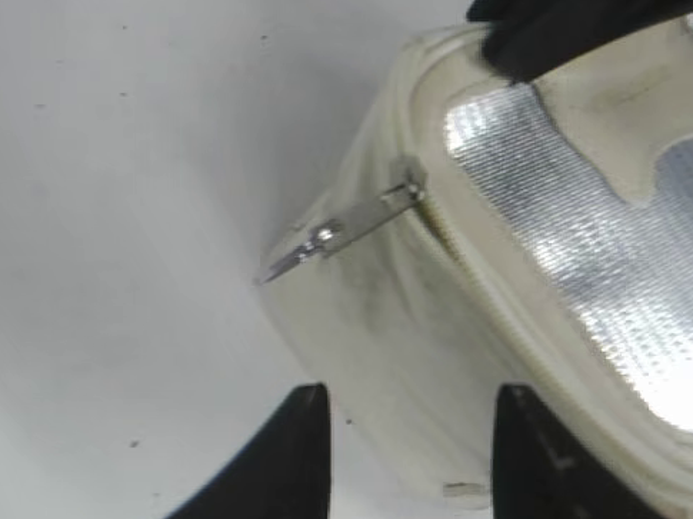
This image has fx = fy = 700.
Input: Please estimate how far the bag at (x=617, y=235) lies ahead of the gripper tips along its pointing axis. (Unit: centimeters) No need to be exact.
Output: 8 centimeters
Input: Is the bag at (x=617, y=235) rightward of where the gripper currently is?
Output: yes
